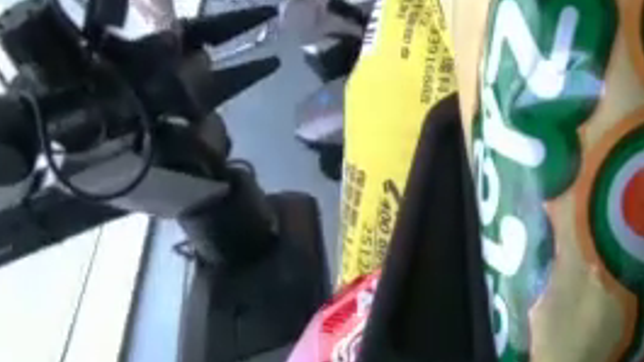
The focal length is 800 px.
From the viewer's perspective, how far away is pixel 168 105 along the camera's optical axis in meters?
0.695

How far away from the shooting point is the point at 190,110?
0.699 m

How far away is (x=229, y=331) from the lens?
29.93 inches

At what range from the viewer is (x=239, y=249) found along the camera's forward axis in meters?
0.799

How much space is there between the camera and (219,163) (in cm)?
74.5

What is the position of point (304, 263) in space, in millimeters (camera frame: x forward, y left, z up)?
(785, 14, -81)

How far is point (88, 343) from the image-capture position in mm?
2399

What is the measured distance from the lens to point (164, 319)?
2.315 m

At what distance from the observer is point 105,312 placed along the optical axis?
2.464 metres

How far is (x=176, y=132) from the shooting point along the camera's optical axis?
2.337ft
